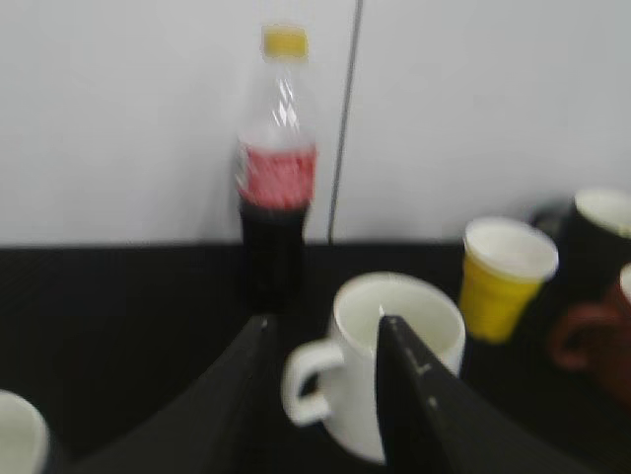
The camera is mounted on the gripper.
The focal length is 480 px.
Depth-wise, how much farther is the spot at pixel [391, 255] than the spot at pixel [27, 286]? 7.8 centimetres
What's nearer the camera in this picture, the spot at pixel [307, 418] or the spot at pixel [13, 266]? The spot at pixel [307, 418]
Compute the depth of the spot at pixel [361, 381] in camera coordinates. 26.9 centimetres
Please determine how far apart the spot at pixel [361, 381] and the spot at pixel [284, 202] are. 14.8 centimetres
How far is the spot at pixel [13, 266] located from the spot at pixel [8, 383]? 14.1 centimetres
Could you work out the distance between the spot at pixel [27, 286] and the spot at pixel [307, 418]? 26.2 centimetres
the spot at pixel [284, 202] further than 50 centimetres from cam Nope
